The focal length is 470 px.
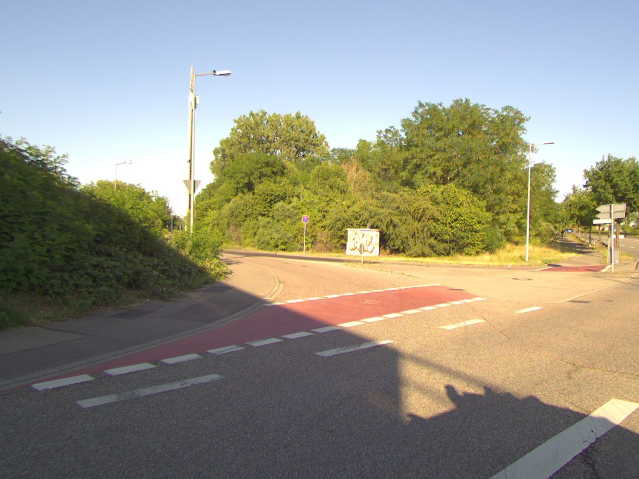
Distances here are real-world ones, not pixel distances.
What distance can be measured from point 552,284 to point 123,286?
46.2 feet

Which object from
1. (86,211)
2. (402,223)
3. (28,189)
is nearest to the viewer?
(28,189)

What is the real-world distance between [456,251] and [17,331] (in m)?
33.1

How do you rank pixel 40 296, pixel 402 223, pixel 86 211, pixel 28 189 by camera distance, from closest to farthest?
pixel 40 296 → pixel 28 189 → pixel 86 211 → pixel 402 223

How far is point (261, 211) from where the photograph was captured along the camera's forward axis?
1817 inches

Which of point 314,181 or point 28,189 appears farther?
point 314,181

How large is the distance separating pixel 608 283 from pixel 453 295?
7799 mm

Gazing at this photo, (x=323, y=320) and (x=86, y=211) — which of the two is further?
(x=86, y=211)

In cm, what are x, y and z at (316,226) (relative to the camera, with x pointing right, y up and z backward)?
(-21, 115, -4166)

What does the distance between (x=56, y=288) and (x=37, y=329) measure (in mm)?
1348

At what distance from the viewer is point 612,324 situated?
349 inches

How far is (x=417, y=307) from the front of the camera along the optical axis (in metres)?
10.6

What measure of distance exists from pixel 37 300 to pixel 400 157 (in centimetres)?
4439

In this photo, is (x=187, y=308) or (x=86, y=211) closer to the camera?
(x=187, y=308)

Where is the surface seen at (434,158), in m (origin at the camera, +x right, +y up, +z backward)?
(10.87, 7.32, -44.81)

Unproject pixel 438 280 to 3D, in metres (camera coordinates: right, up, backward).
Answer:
(4.44, -1.47, -17.72)

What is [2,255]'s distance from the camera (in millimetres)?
7721

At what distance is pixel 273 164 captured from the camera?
172ft

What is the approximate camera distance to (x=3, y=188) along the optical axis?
8988 millimetres

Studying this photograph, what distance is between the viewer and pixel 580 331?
8019 millimetres

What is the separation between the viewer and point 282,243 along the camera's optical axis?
4130 centimetres

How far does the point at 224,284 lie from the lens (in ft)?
45.2

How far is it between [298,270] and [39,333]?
12789mm
